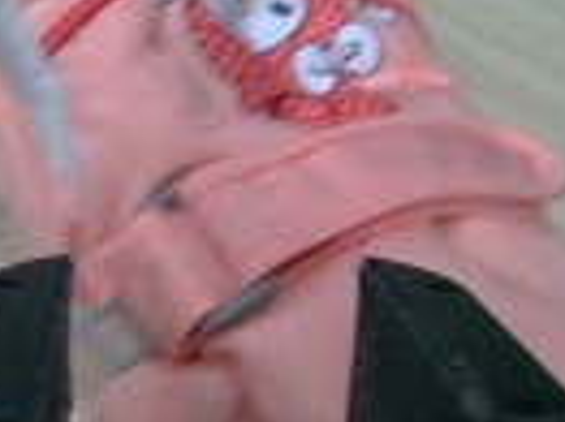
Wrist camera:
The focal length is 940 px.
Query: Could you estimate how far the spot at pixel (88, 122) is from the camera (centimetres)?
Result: 15.2 centimetres
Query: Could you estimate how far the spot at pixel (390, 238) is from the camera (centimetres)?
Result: 13.2 centimetres
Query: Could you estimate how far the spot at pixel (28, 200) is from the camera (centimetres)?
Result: 15.9 centimetres
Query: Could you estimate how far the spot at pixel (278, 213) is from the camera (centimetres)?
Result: 12.7 centimetres
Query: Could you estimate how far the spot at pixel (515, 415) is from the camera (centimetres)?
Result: 7.2 centimetres
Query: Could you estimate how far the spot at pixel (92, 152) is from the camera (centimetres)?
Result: 15.1 centimetres
